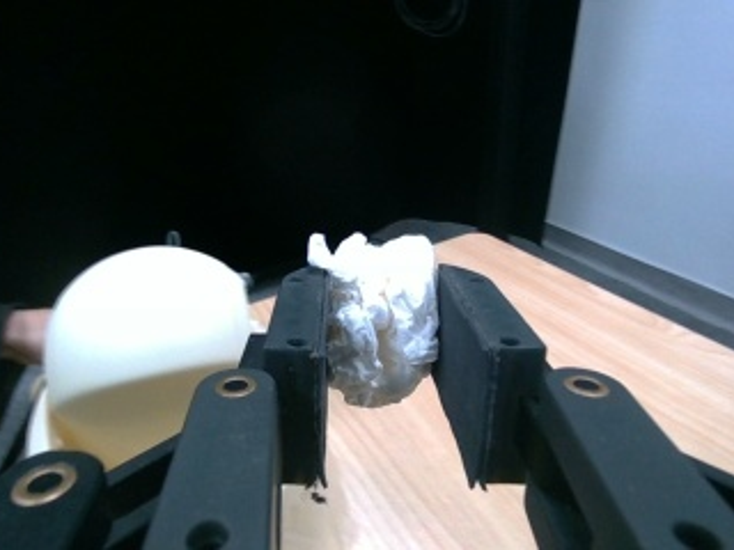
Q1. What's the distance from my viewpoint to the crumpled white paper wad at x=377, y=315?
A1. 9.8 cm

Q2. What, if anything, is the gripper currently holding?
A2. The gripper is holding a crumpled white wad between its two jaws.

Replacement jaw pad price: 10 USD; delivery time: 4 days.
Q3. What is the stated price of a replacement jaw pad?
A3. The stated price of a replacement jaw pad is 10 USD.

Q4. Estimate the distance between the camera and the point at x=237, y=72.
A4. 114.7 cm

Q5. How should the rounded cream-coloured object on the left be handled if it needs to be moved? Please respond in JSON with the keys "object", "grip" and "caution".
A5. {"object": "rounded cream-coloured object", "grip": "Hold it gently and securely, with the jaws free of any other item.", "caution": "Wait until the nearby hand is clear before moving it."}

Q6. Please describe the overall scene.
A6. Two dark gripper jaws extend over a light wood-grain surface, with a rounded cream-coloured object on the left. Part of a person's hand is visible at the left edge. The background is mostly black, with a pale panel on the right.

